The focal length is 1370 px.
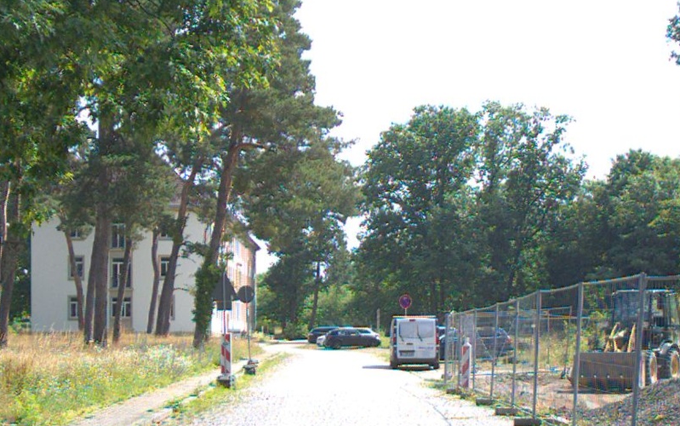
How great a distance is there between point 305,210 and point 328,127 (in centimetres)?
498

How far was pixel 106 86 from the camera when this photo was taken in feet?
61.2

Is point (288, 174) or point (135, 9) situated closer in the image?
point (135, 9)

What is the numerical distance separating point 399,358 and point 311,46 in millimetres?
22019

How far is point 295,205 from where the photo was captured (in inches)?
2572

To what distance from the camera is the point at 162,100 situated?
60.6 feet

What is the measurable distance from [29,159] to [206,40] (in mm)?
3621

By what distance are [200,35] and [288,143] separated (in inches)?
2016

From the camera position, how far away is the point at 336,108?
69.3m

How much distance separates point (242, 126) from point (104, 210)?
319 inches

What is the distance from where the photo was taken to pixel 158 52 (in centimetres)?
1613

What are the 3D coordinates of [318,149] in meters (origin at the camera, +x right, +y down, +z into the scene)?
(-1.20, -3.30, 76.29)

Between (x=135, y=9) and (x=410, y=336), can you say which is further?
(x=410, y=336)

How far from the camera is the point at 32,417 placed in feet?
66.0

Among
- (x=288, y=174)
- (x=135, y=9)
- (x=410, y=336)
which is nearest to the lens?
(x=135, y=9)

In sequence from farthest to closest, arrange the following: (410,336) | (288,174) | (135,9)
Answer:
(288,174)
(410,336)
(135,9)

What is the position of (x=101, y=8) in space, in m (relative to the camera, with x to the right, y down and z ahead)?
(-2.84, -2.31, 16.57)

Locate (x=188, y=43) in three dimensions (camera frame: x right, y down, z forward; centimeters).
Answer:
(-195, -206, 1775)

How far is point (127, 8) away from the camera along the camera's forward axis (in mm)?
17992

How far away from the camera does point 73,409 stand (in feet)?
76.2

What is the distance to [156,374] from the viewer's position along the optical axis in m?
35.0

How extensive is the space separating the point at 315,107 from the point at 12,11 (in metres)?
55.3
